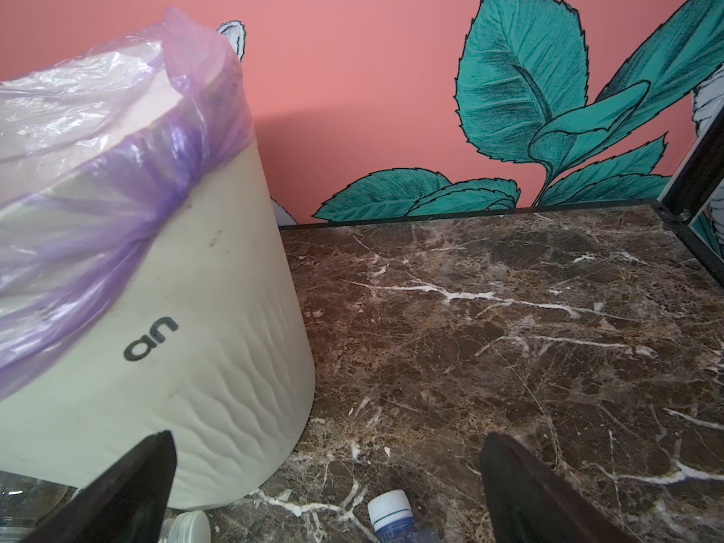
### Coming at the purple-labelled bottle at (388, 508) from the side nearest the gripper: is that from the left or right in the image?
left

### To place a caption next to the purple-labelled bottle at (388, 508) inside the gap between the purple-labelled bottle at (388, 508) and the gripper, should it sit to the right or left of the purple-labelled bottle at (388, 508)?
left

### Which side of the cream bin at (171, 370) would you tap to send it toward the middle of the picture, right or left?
left

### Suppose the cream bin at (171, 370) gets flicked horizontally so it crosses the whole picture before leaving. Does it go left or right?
right

